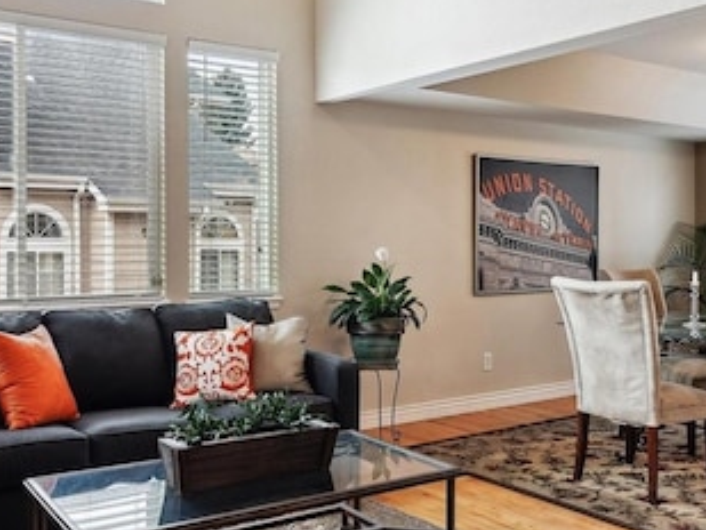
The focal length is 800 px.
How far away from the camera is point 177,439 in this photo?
2.42m

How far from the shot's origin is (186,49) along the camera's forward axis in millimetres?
4384

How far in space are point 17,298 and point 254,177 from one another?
5.04 feet

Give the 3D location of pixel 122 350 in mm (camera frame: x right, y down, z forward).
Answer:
(-1109, 409, 3764)

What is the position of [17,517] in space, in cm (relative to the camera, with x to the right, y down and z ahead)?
(-128, 96, 299)

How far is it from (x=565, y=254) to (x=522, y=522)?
3.11 meters

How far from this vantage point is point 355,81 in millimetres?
4648

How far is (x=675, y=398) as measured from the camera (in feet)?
12.7

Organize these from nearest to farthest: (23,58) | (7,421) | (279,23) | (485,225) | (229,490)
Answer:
(229,490)
(7,421)
(23,58)
(279,23)
(485,225)

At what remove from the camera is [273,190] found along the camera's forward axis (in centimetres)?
476

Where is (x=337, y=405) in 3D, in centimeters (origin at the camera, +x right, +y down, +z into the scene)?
(-8, 67, 387)

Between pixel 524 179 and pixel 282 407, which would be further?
pixel 524 179

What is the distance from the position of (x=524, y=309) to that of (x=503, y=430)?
118cm

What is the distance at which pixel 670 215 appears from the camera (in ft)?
23.5

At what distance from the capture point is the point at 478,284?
5723mm

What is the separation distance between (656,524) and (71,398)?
254 cm

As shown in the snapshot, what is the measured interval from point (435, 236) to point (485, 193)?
0.55m

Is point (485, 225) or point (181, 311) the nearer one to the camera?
point (181, 311)

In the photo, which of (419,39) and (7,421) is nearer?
(7,421)

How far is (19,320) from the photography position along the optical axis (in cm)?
361

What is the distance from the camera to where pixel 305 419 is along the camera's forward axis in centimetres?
265

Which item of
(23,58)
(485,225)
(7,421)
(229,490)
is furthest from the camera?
(485,225)

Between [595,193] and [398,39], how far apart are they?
2809mm
